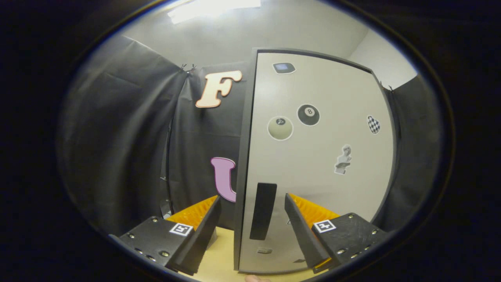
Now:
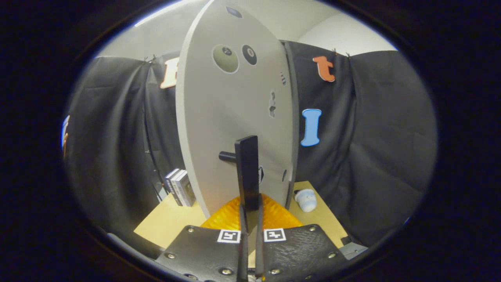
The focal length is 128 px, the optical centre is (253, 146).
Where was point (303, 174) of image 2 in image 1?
hidden
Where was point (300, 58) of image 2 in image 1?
hidden
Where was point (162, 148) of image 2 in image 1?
[182, 179]
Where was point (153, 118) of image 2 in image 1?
[179, 143]
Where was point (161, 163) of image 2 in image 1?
[177, 195]
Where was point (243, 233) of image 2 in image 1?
on the gripper
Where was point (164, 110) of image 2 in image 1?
[194, 138]
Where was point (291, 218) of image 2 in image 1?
moved
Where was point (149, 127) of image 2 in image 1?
[172, 152]
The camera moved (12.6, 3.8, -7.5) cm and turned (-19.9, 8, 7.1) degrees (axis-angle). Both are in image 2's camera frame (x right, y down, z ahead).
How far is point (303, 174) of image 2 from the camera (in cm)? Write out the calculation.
In image 1: hidden, so can't triangulate
Depth ≈ 95.2 cm
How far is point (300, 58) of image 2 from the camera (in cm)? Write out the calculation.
In image 1: hidden, so can't triangulate
Depth ≈ 64.3 cm
